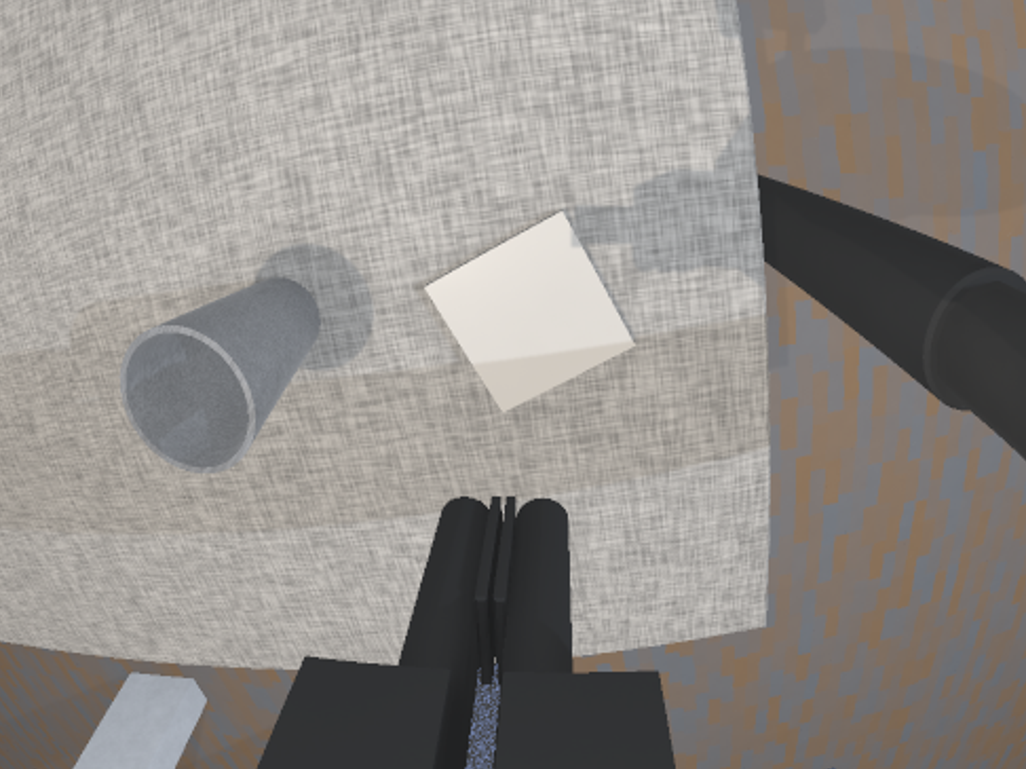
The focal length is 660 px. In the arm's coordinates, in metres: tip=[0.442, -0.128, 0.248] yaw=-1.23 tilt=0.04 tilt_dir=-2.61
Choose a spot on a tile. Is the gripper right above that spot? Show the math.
Tile: at (530, 311)
Spot straight below the gripper: (532, 280)
Gap right in the image ≈ -0.001 m
Gap up in the image ≈ -0.017 m
Image right, in the arm's axes = (cos(yaw), sin(yaw)) = (cos(-1.23), sin(-1.23)) = (0.334, -0.942)
Image up, in the arm's axes = (-sin(yaw), cos(yaw)) = (0.942, 0.334)
Move = gap right · image right + gap up · image up = -0.001 · (0.334, -0.942) + (-0.017) · (0.942, 0.334) = (-0.016, -0.005) m
Goal = tip + move = (0.442, -0.128) + (-0.016, -0.005) = (0.426, -0.133) m
Length of the move = √((-0.016)² + (-0.005)²) = 0.017 m
Lined up (within 0.02 m)? 0.017 < 0.02, so yes
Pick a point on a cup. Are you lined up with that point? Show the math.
Cup: at (199, 385)
Spot straight below the gripper: (532, 280)
Gap right in the image ≈ -0.160 m
Gap up in the image ≈ -0.036 m
Image right, in the arm's axes = (cos(yaw), sin(yaw)) = (cos(-1.23), sin(-1.23)) = (0.334, -0.942)
Image up, in the arm's axes = (-sin(yaw), cos(yaw)) = (0.942, 0.334)
Move = gap right · image right + gap up · image up = -0.160 · (0.334, -0.942) + (-0.036) · (0.942, 0.334) = (-0.087, 0.139) m
Goal = tip + move = (0.442, -0.128) + (-0.087, 0.139) = (0.355, 0.011) m
Length of the move = √((-0.087)² + 0.139²) = 0.164 m
Lined up (within 0.02 m)? 0.164 ≥ 0.02, so no
